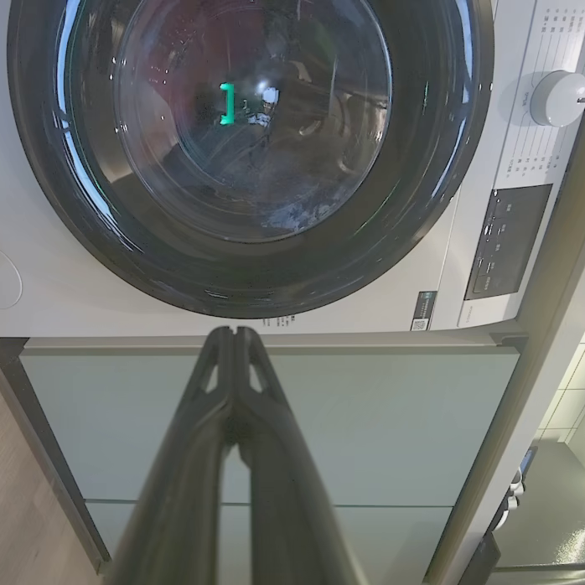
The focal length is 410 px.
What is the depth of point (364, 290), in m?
0.529
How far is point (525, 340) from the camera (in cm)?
59.1
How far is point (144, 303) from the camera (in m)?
0.571
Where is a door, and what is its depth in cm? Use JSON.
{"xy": [247, 276], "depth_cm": 50.2}
